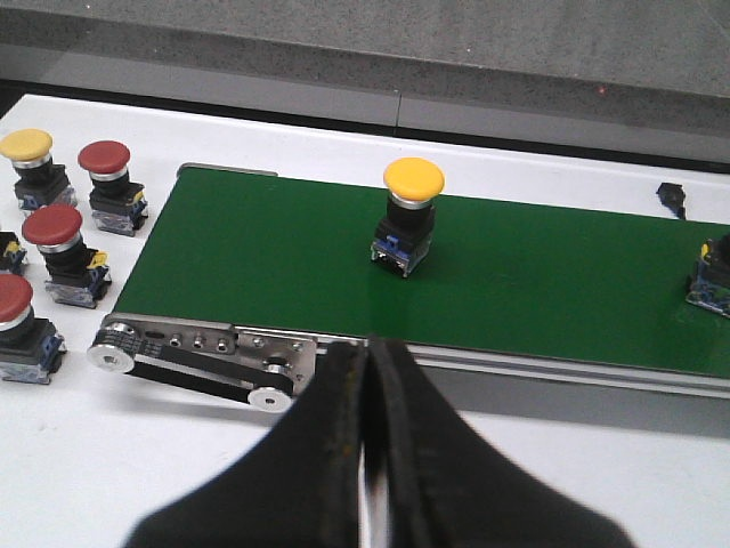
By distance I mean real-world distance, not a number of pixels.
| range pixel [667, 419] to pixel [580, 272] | 12.3 cm |
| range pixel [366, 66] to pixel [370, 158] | 9.1 cm |
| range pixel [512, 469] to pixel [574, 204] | 53.3 cm |
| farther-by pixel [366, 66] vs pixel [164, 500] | 22.3 cm |
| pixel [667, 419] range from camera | 40.4 cm |
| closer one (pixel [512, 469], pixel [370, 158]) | Pixel [512, 469] |
